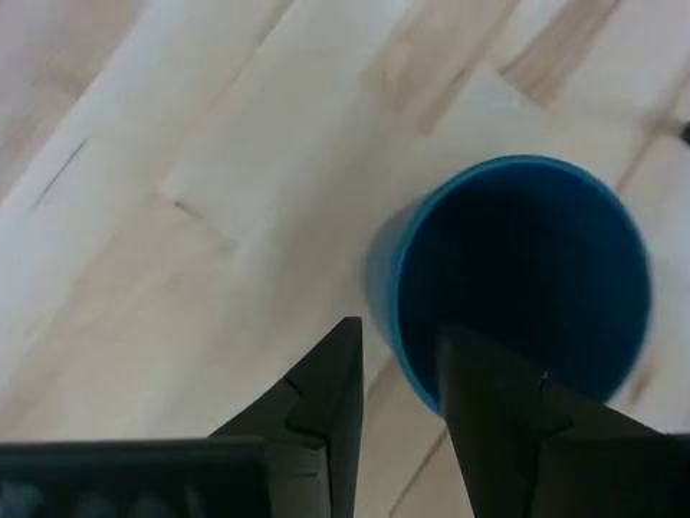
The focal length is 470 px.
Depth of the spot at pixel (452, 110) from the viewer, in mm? 227 millimeters
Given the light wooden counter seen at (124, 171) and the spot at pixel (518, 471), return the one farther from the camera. the light wooden counter seen at (124, 171)
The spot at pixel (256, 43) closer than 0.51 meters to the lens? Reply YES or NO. YES
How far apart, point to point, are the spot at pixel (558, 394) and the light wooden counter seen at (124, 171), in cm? 20 centimeters
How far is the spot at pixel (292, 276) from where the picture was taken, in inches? 9 inches
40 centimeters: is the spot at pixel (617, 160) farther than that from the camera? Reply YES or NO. NO
